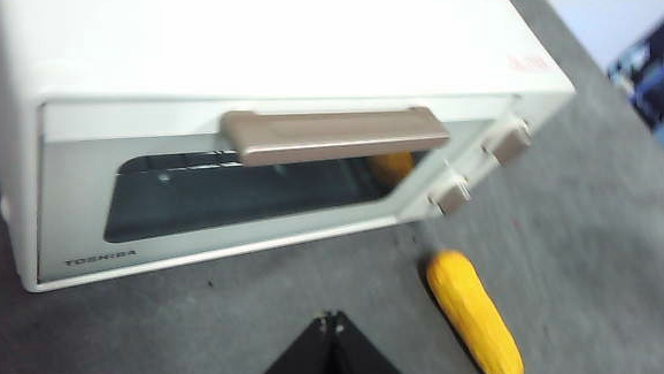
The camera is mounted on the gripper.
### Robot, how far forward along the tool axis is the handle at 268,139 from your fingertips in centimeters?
about 13.8 cm

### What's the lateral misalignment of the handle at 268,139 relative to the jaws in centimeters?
3.1 cm to the left

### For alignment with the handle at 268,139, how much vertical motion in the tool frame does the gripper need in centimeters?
2.2 cm up

